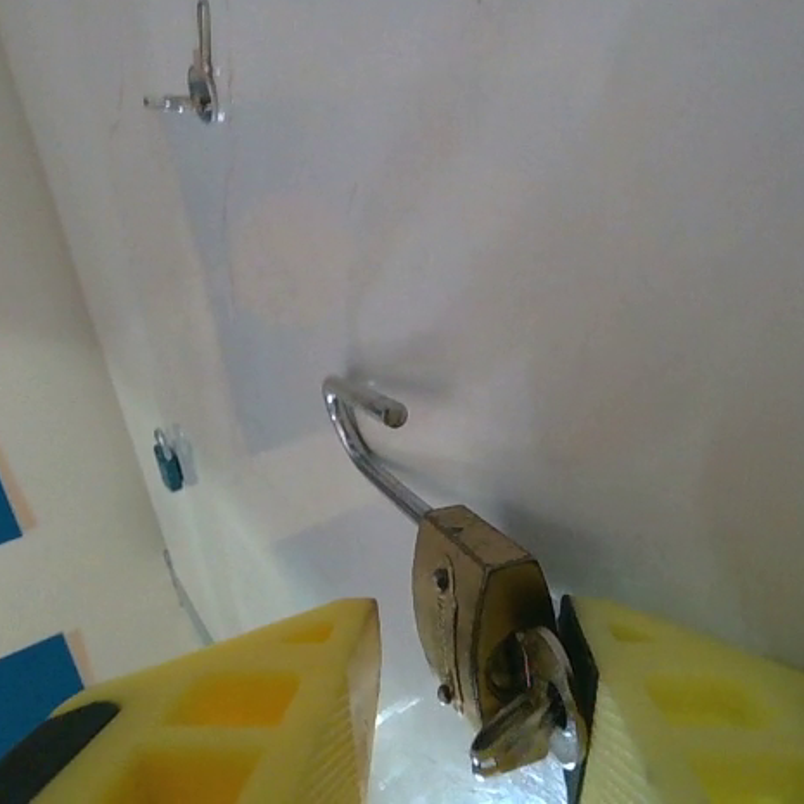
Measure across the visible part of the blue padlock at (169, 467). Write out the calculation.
True span: about 4.2 cm
Endpoints: (157, 429), (177, 490)
Span in pixels = sqrt((177 - 157)^2 + (490 - 429)^2) = 64 px
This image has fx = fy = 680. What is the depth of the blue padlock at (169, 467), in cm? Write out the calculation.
Distance from the camera = focal length * true span / span in pixels = 680 * 4.2 / 64 = 44.6 cm
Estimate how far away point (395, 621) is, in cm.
17.5
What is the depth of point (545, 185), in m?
0.081
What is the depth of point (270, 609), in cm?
32.0
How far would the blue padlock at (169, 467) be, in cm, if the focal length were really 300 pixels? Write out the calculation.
Distance from the camera = focal length * true span / span in pixels = 300 * 4.2 / 64 = 19.7 cm
